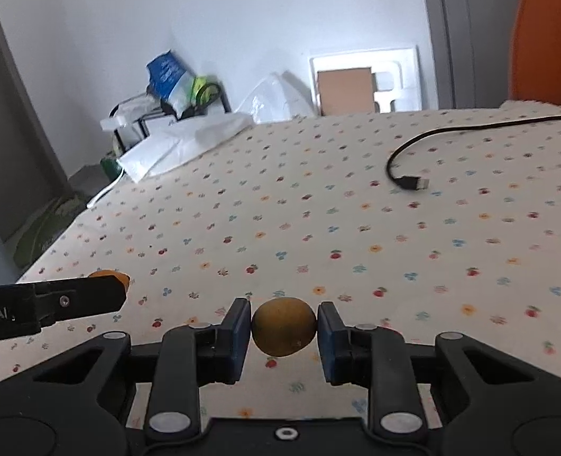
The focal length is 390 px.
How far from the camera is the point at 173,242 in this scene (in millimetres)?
322

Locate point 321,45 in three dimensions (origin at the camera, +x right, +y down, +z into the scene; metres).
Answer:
(0.176, -0.783, 1.569)

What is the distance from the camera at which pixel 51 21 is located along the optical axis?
6.278 ft

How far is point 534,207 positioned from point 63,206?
2688 millimetres

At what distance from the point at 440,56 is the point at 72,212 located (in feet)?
7.217

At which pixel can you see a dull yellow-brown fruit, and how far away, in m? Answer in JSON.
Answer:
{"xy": [283, 326], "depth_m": 0.124}

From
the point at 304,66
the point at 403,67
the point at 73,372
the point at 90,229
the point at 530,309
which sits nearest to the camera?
the point at 73,372

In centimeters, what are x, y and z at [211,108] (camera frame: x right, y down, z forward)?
(-34.0, -58.1, 185.2)

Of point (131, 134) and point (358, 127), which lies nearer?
point (358, 127)

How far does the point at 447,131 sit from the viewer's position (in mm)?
357

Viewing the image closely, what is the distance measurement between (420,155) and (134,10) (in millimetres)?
1968

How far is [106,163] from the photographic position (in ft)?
6.879

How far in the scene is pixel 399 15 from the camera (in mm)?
1368

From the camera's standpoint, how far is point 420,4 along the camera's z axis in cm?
130.4

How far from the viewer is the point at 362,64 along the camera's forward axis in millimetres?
1530

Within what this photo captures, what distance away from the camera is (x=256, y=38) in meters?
1.642

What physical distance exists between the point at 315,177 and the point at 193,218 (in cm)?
11.4

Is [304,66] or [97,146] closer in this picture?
[304,66]
